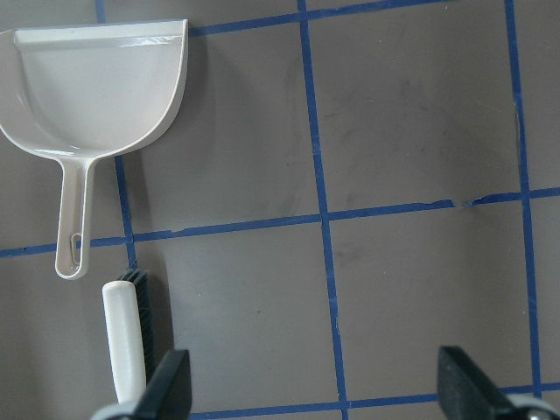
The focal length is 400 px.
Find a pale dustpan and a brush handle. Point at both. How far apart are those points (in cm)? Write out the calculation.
Pale dustpan: pixel (90, 94), depth ~ 49.5 cm
Brush handle: pixel (119, 293), depth ~ 45.6 cm
Difference across the image ~ 24.2 cm
Depth difference = 49.5 - 45.6 = 3.9 cm
Straight-line distance = sqrt(difference across the image**2 + depth difference**2) = sqrt(24.2**2 + 3.9**2) = 24.5 cm
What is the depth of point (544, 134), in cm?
47.1
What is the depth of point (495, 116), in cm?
47.2
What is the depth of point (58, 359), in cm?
52.3
